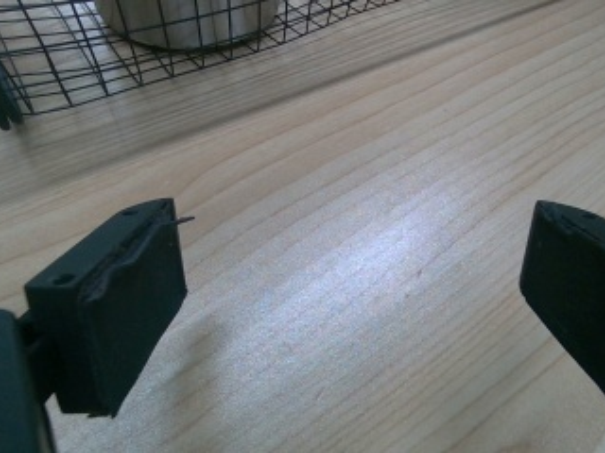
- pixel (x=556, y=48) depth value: 0.21 m
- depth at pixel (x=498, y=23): 0.22 m
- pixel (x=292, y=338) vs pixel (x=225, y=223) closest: pixel (x=292, y=338)
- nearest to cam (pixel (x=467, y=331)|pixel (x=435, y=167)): pixel (x=467, y=331)
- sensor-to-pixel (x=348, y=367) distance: 0.12 m
